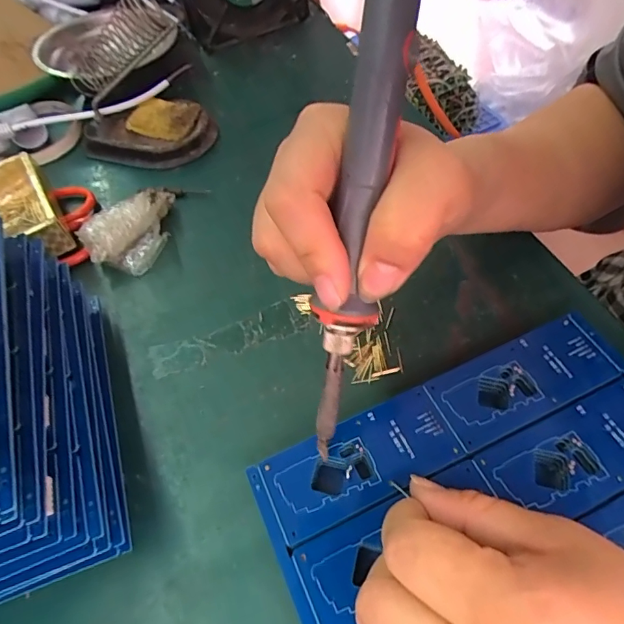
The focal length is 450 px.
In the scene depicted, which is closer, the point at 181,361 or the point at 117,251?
the point at 181,361

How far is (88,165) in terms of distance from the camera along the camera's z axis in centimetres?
38.3

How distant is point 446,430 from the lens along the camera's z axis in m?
0.212

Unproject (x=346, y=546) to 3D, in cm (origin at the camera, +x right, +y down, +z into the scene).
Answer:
(1.4, 9.8, 18.9)

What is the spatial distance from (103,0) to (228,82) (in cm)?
24.9

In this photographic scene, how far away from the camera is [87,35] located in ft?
1.513

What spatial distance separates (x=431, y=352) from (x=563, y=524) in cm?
11.3

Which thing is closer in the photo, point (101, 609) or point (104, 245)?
point (101, 609)

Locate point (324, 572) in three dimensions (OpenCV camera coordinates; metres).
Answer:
(0.005, 0.106, 0.185)

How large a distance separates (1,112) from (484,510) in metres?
0.462

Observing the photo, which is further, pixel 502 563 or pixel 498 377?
pixel 498 377

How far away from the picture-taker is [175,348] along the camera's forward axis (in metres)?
0.272

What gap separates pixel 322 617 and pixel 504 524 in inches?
3.10

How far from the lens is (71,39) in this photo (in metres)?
0.457

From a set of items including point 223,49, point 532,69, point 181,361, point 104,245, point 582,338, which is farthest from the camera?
point 532,69

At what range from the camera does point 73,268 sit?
0.319 meters

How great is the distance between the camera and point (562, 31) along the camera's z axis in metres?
1.377

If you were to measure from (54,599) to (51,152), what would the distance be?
1.119 ft

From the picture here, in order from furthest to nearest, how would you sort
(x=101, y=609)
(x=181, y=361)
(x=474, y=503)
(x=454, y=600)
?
(x=181, y=361), (x=101, y=609), (x=474, y=503), (x=454, y=600)

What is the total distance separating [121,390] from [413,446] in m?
0.167

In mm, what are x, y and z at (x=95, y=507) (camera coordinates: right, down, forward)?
(-90, 82, 190)

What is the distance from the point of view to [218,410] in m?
0.247

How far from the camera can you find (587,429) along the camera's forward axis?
20.8cm
